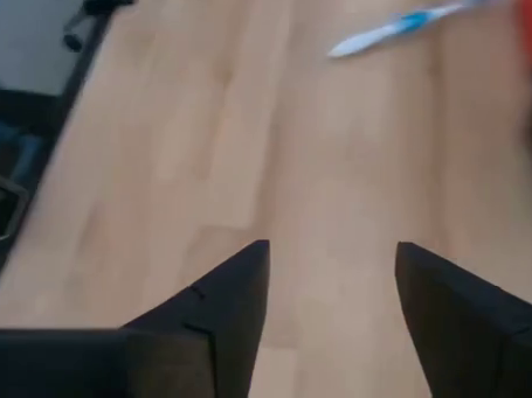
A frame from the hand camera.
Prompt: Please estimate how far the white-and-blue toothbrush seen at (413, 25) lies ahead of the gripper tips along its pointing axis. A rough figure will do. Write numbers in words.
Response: Twenty-six centimetres.

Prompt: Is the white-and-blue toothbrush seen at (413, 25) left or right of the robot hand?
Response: Right.

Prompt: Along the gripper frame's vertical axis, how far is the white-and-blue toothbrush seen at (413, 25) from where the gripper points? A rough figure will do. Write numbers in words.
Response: Seven centimetres up.

